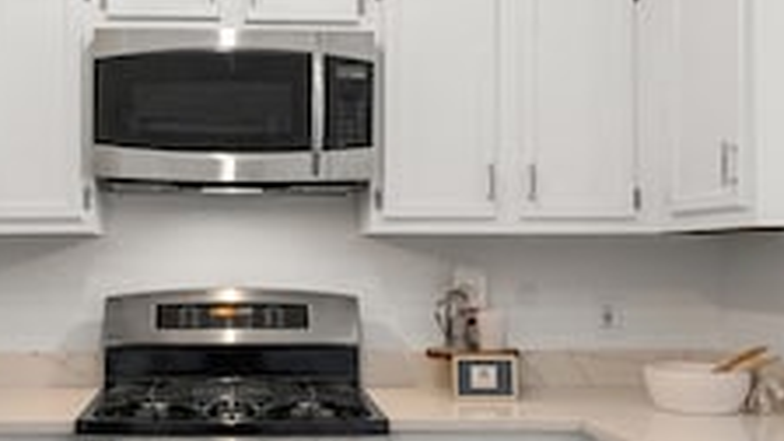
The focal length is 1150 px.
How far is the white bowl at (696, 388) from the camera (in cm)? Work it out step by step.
Opposite edges: (642, 384), (752, 384)
Physical size ≈ 28.2 cm
Size in pixels = 752 − 642 = 110 px
Depth = focal length × physical size / size in pixels = 1150 × 28.2 / 110 = 294.8 cm
